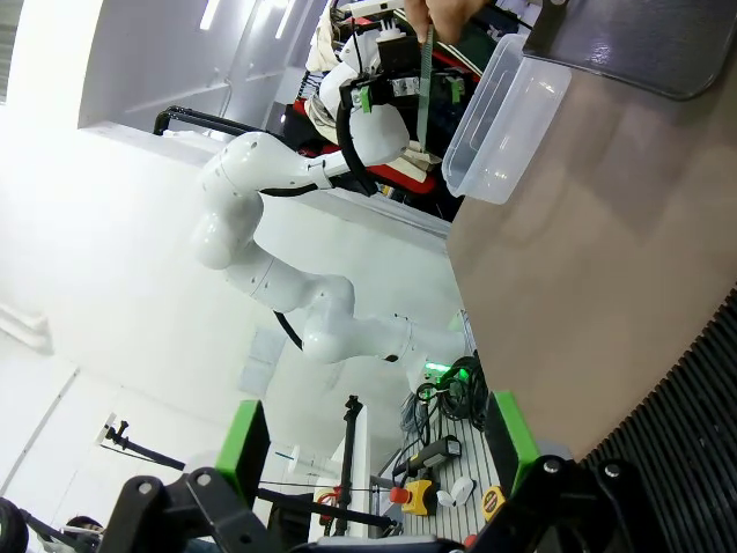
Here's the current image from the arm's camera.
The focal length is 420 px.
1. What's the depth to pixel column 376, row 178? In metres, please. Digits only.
2.127
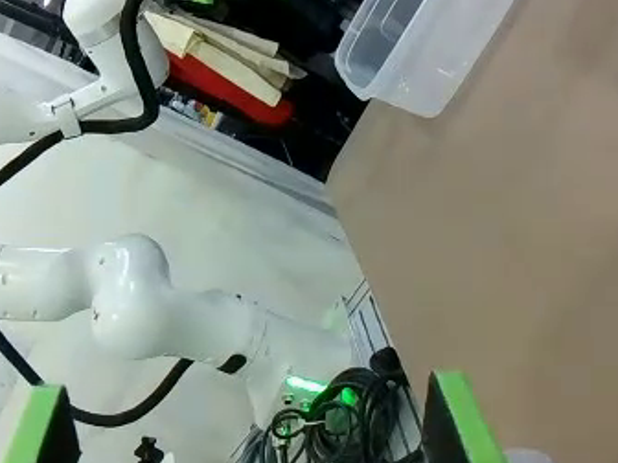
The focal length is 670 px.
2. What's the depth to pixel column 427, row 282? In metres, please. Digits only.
0.665
